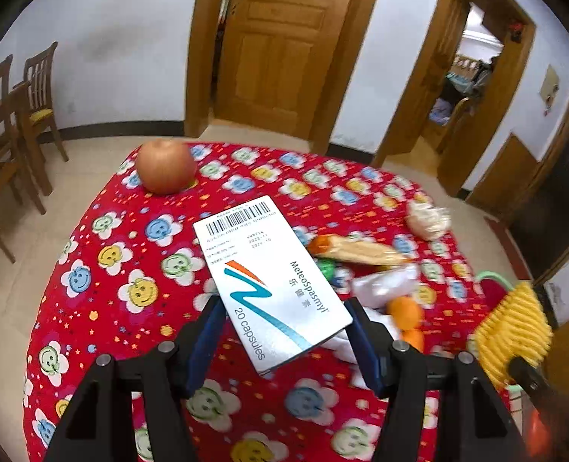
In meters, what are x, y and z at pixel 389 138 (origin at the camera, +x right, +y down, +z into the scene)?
(0.725, -0.650, 1.424)

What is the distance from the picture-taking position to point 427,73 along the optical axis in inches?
50.82

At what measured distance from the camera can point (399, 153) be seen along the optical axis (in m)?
2.01

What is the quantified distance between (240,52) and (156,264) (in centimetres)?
170.2

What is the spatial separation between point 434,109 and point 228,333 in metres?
4.32

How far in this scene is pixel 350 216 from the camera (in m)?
0.29

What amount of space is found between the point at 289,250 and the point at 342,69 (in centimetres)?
140.6

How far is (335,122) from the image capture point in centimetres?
136.2

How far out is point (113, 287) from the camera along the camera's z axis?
16.3cm

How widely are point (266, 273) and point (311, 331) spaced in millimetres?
35

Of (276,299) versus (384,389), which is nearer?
(384,389)

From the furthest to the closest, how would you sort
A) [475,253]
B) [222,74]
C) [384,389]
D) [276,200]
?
[222,74]
[475,253]
[276,200]
[384,389]

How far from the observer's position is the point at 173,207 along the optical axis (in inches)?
9.56

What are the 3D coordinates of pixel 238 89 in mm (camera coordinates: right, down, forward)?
(-344, -1055, 1478)

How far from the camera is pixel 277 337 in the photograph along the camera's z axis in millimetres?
93

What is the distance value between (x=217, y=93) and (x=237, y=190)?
1662 millimetres

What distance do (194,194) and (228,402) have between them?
22.2 centimetres

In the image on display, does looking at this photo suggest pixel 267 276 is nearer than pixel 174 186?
Yes

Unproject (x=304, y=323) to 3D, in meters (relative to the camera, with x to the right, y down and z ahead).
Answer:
(0.009, 0.041, 0.097)

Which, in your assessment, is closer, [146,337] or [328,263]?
[146,337]

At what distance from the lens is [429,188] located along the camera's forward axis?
5.554 ft

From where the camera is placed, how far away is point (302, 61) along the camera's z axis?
125.3 centimetres

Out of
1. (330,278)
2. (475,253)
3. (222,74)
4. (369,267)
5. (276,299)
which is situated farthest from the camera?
(222,74)
